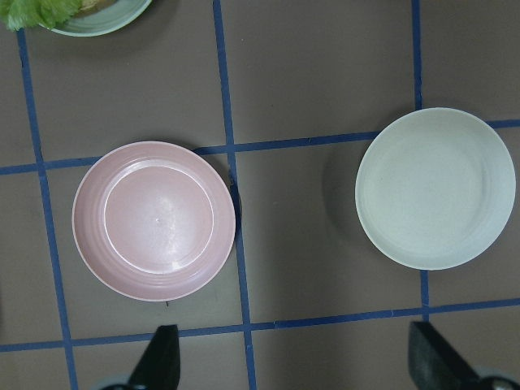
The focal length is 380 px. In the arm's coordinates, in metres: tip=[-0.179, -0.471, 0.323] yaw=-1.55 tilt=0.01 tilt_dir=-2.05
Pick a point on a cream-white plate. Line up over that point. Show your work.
Cream-white plate: pixel (435, 187)
Spot straight below the gripper: (269, 211)
Gap right in the image ≈ 0.215 m
Gap up in the image ≈ 0.031 m
Image right, in the arm's axes = (cos(yaw), sin(yaw)) = (cos(-1.55), sin(-1.55)) = (0.021, -1.000)
Image up, in the arm's axes = (-sin(yaw), cos(yaw)) = (1.000, 0.021)
Move = gap right * image right + gap up * image up = 0.215 * (0.021, -1.000) + 0.031 * (1.000, 0.021) = (0.036, -0.214) m
Goal = tip + move = (-0.179, -0.471) + (0.036, -0.214) = (-0.143, -0.685) m
Length of the move = sqrt(0.036^2 + (-0.214)^2) = 0.217 m
Already lined up (within 0.02 m)? 0.217 >= 0.02, so no
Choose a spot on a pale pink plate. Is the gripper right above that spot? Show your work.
Pale pink plate: pixel (153, 220)
Spot straight below the gripper: (269, 211)
Gap right in the image ≈ -0.150 m
Gap up in the image ≈ -0.010 m
Image right, in the arm's axes = (cos(yaw), sin(yaw)) = (cos(-1.55), sin(-1.55)) = (0.021, -1.000)
Image up, in the arm's axes = (-sin(yaw), cos(yaw)) = (1.000, 0.021)
Move = gap right * image right + gap up * image up = -0.150 * (0.021, -1.000) + (-0.010) * (1.000, 0.021) = (-0.013, 0.150) m
Goal = tip + move = (-0.179, -0.471) + (-0.013, 0.150) = (-0.192, -0.321) m
Length of the move = sqrt((-0.013)^2 + 0.150^2) = 0.151 m
Lined up (within 0.02 m)? 0.151 >= 0.02, so no
